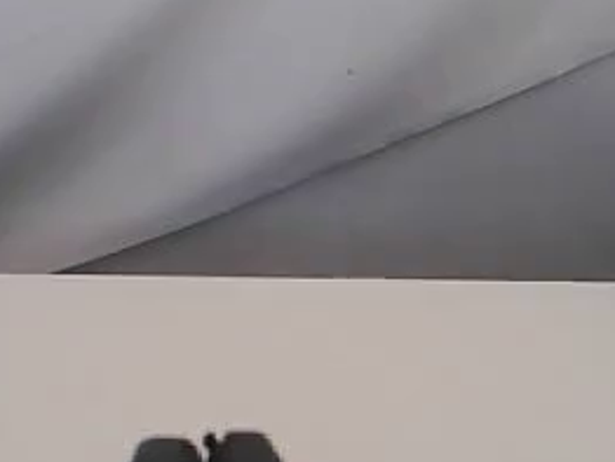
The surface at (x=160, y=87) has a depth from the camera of 36.1 in.
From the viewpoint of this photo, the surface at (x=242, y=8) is 35.7 in away.
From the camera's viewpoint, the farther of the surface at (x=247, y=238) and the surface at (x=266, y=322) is the surface at (x=247, y=238).
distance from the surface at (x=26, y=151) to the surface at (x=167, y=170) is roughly 4.6 in
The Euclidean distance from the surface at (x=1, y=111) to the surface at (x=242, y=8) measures 8.1 in.
